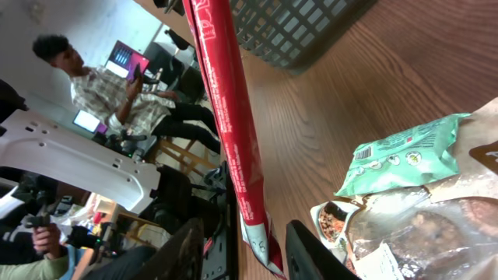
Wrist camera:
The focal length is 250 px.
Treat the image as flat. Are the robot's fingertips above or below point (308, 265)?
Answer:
above
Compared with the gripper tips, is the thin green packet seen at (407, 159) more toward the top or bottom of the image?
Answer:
top
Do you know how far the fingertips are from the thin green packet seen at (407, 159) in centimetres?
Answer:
approx 18.4 cm
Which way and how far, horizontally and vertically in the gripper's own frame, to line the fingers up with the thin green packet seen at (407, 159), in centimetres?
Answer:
13.7 cm right and 3.5 cm down
